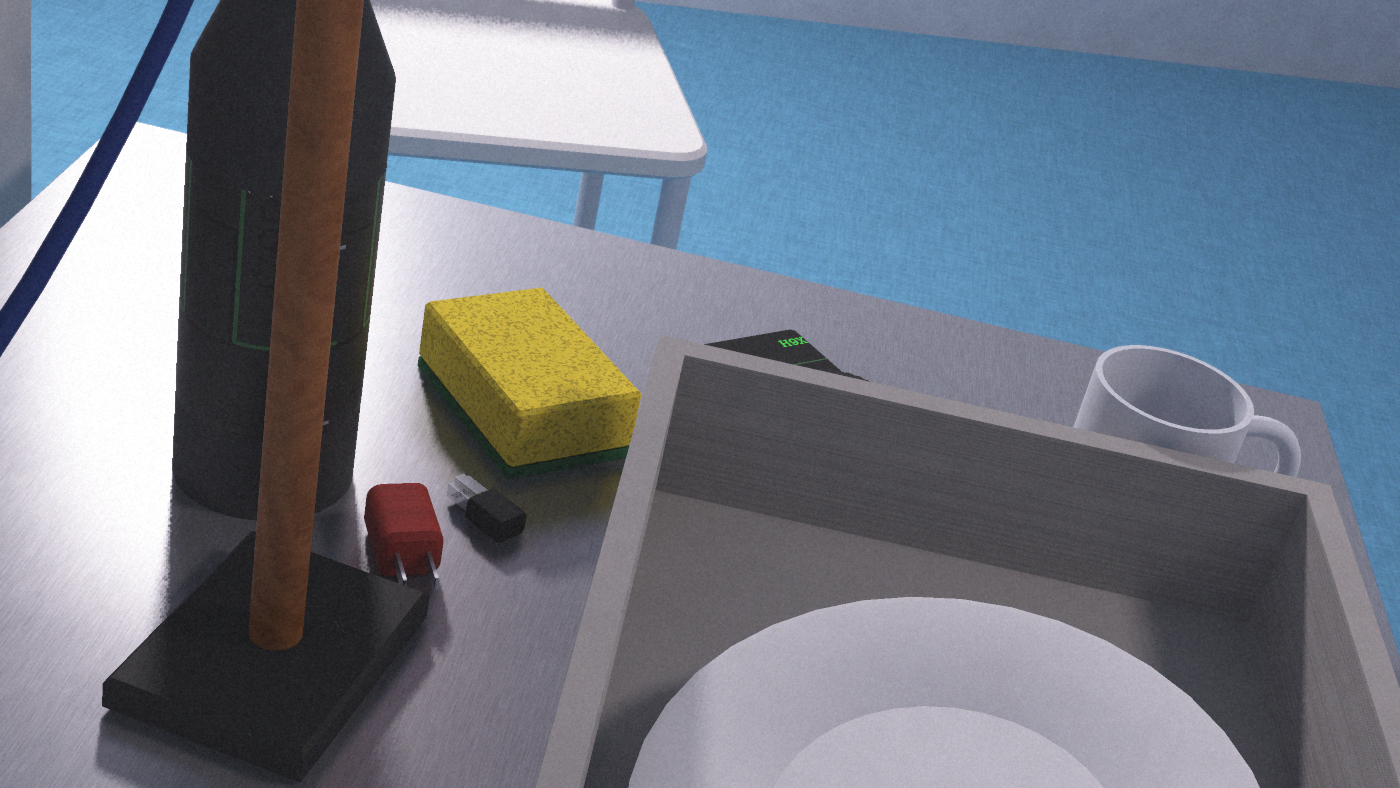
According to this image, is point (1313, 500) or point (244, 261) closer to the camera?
point (244, 261)

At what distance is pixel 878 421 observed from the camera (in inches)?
30.75

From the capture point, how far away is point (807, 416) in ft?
2.572

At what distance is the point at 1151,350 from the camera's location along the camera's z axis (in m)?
0.846

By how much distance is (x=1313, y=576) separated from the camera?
0.747 metres

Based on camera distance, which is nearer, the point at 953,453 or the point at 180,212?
the point at 953,453

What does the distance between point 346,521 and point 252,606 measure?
10.5 centimetres

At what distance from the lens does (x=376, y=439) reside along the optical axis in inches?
31.87

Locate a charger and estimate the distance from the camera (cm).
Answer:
(404, 531), 72.0 cm

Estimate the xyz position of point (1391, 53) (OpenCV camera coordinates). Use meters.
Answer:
(1.484, -0.731, 3.865)

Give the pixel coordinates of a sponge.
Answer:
(527, 382)

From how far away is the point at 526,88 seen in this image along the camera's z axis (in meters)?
1.841

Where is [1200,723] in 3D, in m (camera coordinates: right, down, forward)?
(0.177, 0.117, 0.639)

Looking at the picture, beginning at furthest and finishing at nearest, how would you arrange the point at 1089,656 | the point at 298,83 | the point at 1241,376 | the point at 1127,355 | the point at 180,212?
1. the point at 1241,376
2. the point at 180,212
3. the point at 1127,355
4. the point at 1089,656
5. the point at 298,83

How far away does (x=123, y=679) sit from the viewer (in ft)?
2.072

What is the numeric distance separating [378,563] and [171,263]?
0.263 meters

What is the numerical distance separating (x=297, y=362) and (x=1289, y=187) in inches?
117.32

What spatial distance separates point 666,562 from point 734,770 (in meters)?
0.154

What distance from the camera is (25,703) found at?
0.633m
